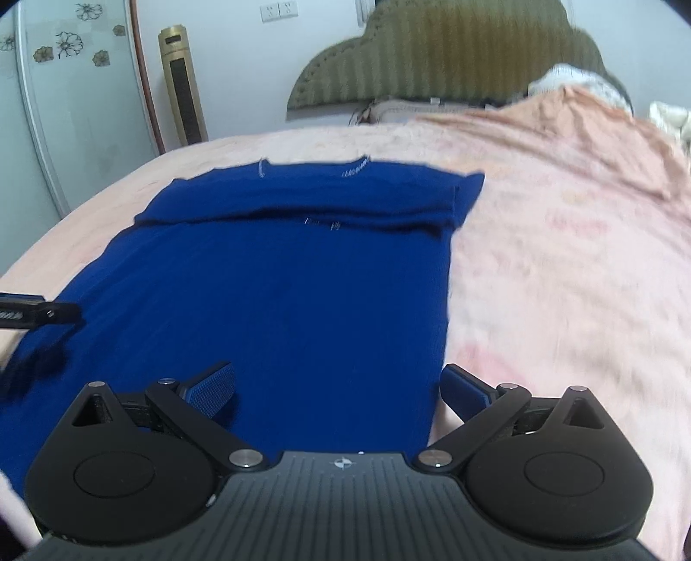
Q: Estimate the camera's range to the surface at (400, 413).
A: 151 mm
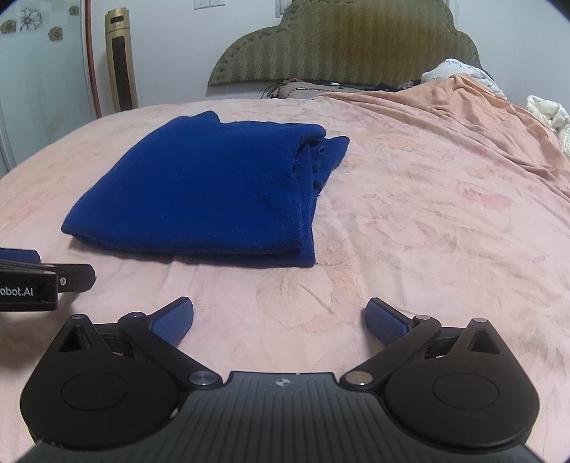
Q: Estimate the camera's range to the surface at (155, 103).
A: 1275 mm
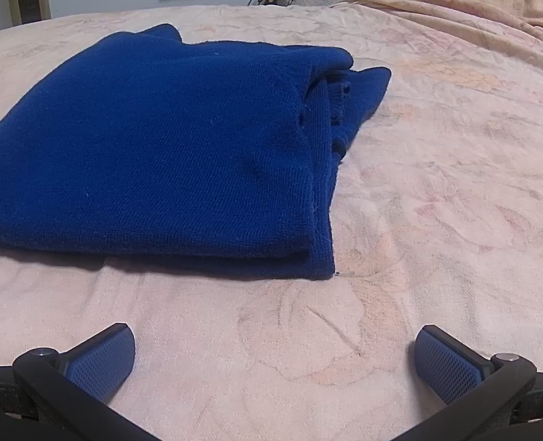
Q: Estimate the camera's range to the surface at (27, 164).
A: 189 mm
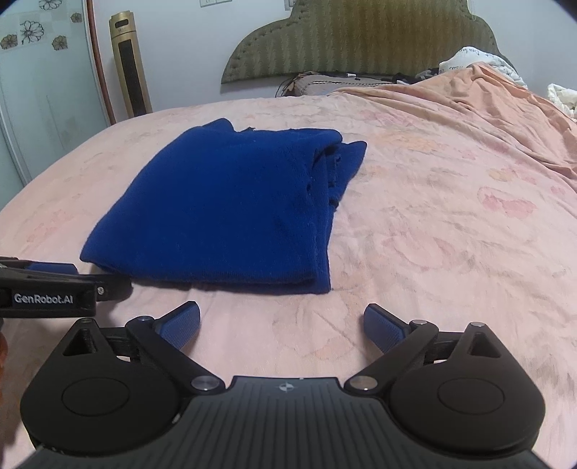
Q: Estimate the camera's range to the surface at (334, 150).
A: 275 mm
